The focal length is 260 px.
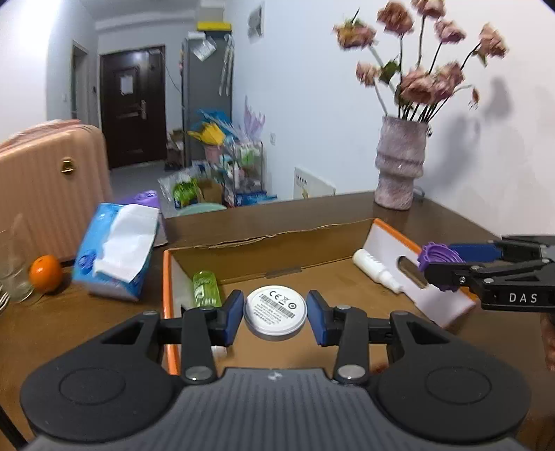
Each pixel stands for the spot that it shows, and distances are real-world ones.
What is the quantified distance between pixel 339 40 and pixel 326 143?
95.7 cm

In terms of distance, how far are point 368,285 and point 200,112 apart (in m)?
2.65

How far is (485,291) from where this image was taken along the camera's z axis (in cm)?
12.5

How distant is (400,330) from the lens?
7.9cm

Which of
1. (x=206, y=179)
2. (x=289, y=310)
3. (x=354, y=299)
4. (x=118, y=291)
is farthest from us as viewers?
(x=206, y=179)

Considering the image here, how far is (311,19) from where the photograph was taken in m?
1.12

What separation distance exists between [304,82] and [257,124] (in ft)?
2.67

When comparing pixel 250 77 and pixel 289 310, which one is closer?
pixel 289 310

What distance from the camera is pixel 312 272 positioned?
39.3 cm

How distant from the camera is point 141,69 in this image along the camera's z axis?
3.33 m

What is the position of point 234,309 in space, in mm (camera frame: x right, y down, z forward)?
(-20, 39, 115)

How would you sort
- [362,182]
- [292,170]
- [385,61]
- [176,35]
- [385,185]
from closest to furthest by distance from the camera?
[385,185] → [385,61] → [362,182] → [292,170] → [176,35]

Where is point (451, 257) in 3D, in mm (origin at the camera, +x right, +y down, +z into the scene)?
(160, 28, 201)

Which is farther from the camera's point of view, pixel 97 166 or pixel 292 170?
pixel 292 170

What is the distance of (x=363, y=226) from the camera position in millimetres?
411

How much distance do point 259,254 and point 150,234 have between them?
6.07 inches

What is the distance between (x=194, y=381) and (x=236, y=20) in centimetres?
314.2

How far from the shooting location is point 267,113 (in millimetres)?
1873

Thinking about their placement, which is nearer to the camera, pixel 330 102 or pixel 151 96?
pixel 330 102

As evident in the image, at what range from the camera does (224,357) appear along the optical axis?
0.25m

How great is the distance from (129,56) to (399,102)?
178.34 inches

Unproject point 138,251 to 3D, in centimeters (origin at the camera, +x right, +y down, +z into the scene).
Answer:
(-18.4, 3.4, 31.1)

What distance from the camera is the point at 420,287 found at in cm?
32.1
